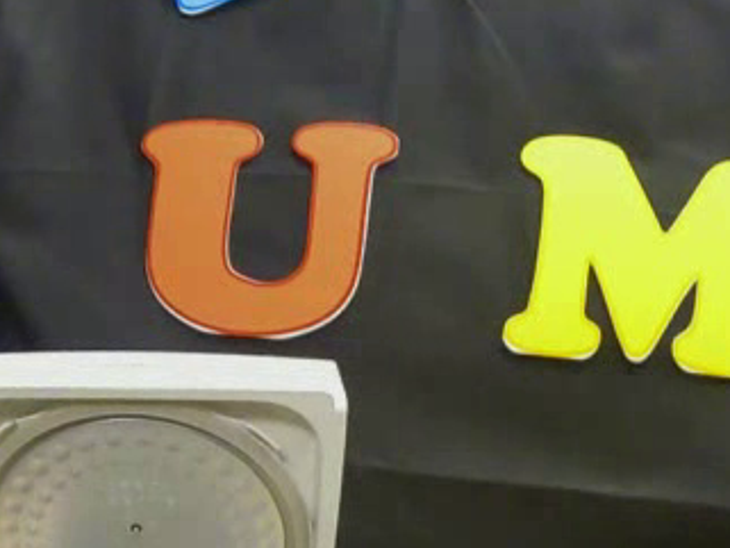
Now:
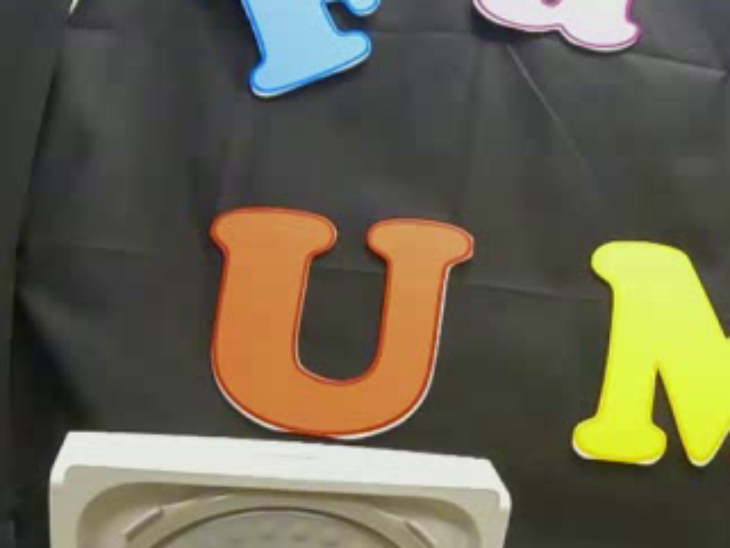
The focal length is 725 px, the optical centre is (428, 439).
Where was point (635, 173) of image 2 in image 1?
[568, 70]
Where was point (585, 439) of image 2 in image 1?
[516, 334]
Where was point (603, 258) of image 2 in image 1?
[533, 152]
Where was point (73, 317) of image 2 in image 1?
[15, 236]
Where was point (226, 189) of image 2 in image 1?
[155, 105]
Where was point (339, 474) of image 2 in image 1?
[183, 381]
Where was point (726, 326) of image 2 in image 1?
[663, 220]
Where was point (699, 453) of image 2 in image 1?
[635, 349]
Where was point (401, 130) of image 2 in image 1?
[326, 38]
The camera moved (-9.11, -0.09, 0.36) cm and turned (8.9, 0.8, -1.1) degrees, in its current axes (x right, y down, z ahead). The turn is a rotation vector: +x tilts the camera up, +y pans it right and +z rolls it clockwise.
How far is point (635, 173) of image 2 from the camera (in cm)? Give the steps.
Match in image 1: (568, 70)
Lens distortion: too large to triangulate
Estimated depth ≈ 79.5 cm
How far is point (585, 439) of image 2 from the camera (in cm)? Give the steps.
Match in image 1: (516, 334)
Lens distortion: too large to triangulate
Estimated depth ≈ 82.0 cm
